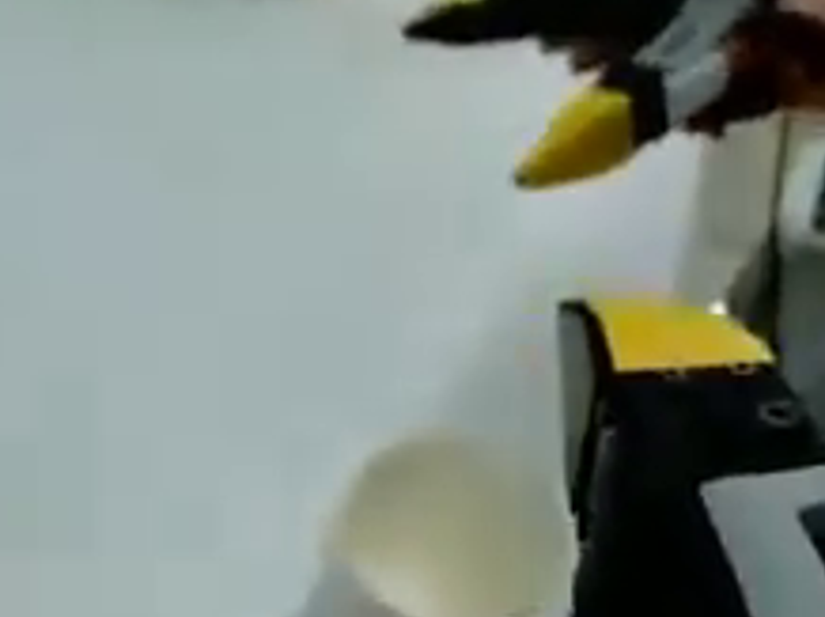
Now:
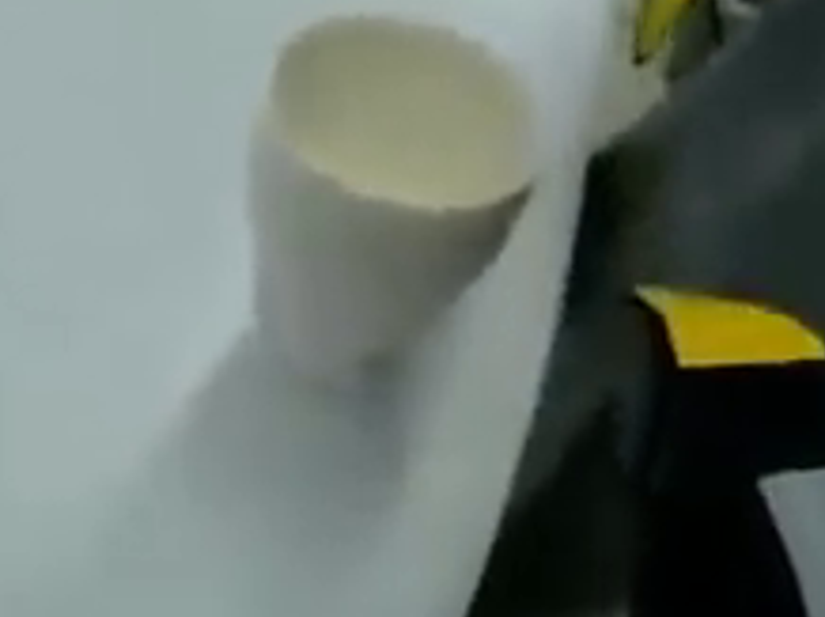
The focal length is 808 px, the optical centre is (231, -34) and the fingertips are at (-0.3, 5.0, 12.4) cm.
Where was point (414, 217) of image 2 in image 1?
out of view
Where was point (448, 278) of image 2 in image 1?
out of view
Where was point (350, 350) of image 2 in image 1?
out of view
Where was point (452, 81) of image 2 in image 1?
[491, 512]
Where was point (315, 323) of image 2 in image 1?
out of view
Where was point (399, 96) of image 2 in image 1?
[447, 523]
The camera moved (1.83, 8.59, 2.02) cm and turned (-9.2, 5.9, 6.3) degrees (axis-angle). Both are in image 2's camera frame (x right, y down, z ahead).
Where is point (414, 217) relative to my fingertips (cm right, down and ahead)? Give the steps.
Same point in image 1: out of view, so can't triangulate
Estimated depth ≈ 16.5 cm
Right of the camera ≈ 3.9 cm
Down from the camera ≈ 5.4 cm
Offset = (right, down, depth) - fingertips = (3.9, 5.4, 16.5) - (-0.3, 5.0, 12.4) = (4.2, 0.4, 4.1) cm
Between the fingers? no
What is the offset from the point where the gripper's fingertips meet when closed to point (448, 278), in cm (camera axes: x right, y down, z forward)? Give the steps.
Same point in image 1: out of view, so can't triangulate
Estimated depth ≈ 18.3 cm
Right of the camera ≈ 5.3 cm
Down from the camera ≈ 7.7 cm
Offset = (right, down, depth) - fingertips = (5.3, 7.7, 18.3) - (-0.3, 5.0, 12.4) = (5.6, 2.7, 5.9) cm
Between the fingers? no
